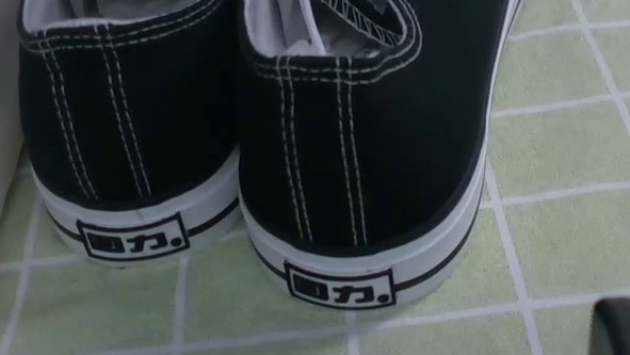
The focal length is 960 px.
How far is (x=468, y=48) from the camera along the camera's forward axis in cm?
25.5

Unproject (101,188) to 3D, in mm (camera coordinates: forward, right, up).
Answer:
(275, -61, -3)

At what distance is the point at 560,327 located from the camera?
0.884 ft

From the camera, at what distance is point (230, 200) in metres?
0.30

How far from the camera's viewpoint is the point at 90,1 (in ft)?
0.91

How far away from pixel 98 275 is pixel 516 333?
12.8 centimetres

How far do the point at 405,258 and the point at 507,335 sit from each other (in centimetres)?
3.6

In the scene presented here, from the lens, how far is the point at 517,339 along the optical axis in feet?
0.88

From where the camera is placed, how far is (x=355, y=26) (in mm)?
243

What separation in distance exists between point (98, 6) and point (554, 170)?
15.1 cm

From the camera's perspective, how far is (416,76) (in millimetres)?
236

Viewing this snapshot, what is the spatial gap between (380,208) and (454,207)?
0.087ft

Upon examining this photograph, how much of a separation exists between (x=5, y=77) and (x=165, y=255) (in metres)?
0.08

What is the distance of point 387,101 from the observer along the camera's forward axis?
0.23m

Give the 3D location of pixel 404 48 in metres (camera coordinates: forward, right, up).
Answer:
(0.231, 0.022, 0.031)

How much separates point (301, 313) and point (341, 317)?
0.01m

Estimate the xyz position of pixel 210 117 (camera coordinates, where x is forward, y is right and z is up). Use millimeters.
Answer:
(270, -29, 17)

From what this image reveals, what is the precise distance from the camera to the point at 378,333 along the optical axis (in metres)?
0.28
